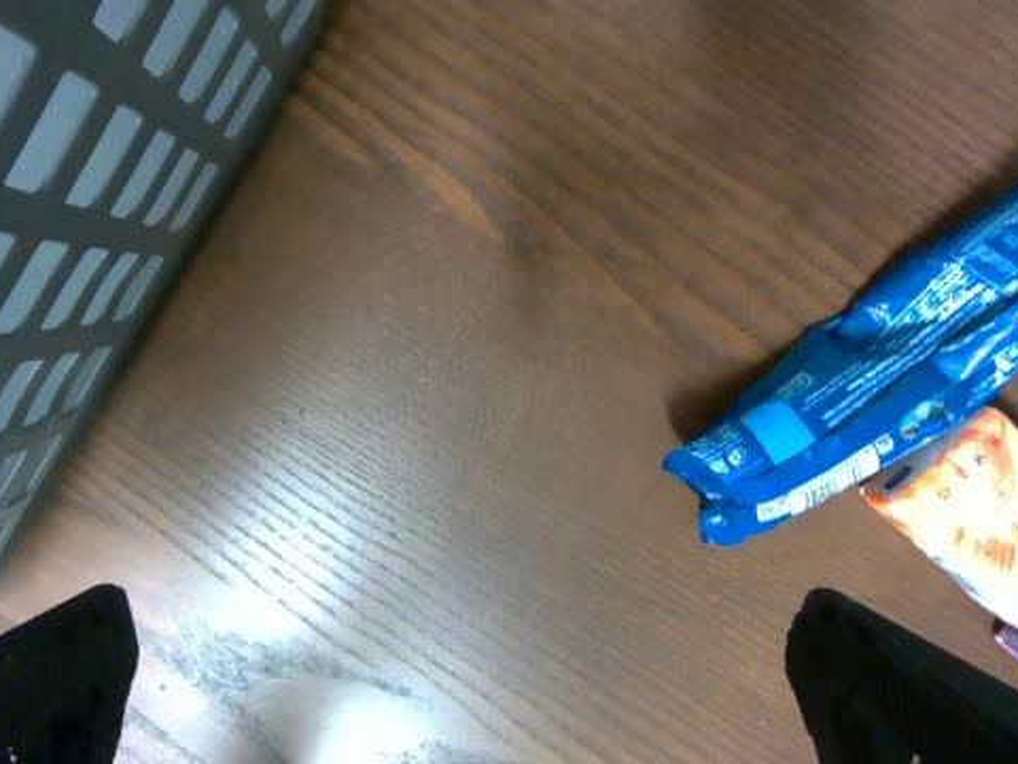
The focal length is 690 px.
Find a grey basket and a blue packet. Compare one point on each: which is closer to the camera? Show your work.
Grey basket: at (15, 136), depth ≈ 13.2 cm
Blue packet: at (887, 374), depth ≈ 25.4 cm
Compare the depths: 13.2 < 25.4
Closer to the camera: grey basket
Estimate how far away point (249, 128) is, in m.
0.252
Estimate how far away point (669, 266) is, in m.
0.279
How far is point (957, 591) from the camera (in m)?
0.283
